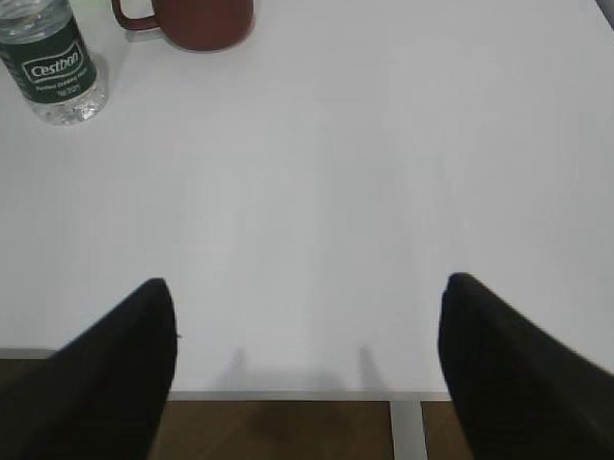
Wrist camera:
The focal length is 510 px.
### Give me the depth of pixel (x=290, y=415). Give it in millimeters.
About 295 mm.

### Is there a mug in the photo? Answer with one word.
Yes

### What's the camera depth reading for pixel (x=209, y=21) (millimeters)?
About 431 mm.

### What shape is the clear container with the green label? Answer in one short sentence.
It is cylindrical.

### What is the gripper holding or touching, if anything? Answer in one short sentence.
The gripper is not holding or touching anything.

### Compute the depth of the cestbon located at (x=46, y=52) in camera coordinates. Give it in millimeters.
About 354 mm.

